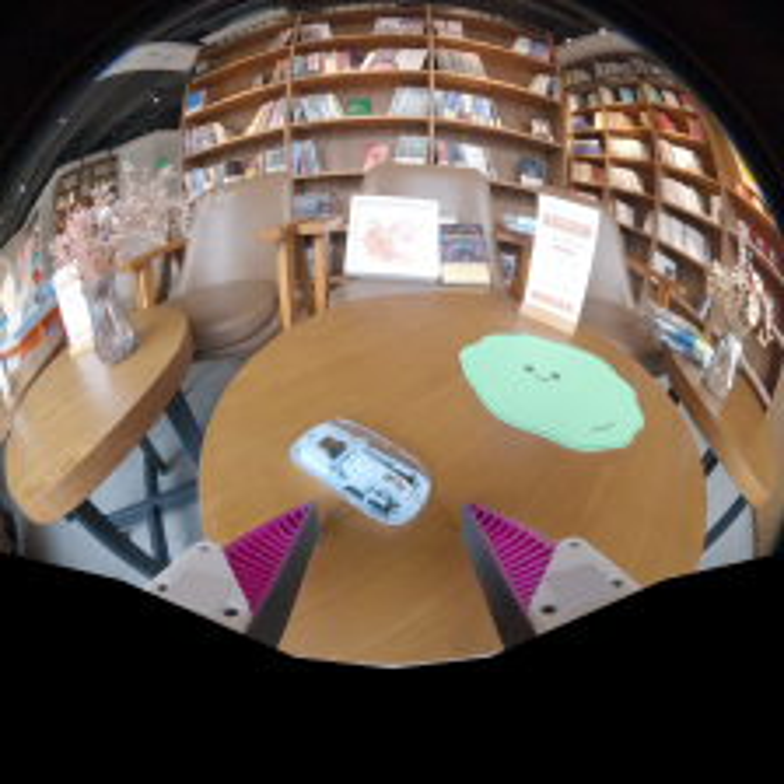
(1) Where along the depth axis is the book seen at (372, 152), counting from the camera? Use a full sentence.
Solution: The scene depth at the book seen at (372, 152) is 61.8 inches.
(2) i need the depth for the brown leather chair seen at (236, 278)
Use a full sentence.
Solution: Looking through the camera, the brown leather chair seen at (236, 278) is about 38.3 inches away.
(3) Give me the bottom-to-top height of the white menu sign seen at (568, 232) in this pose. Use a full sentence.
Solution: The white menu sign seen at (568, 232) rises 8.2 inches from the tabletop.
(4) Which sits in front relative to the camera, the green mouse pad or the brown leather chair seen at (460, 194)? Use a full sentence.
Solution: Comparing how far the green mouse pad and the brown leather chair seen at (460, 194) are from the camera, the nearer is the green mouse pad.
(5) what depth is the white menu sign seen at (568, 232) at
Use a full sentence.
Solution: From the viewpoint of this photo, the white menu sign seen at (568, 232) is 14.8 inches away.
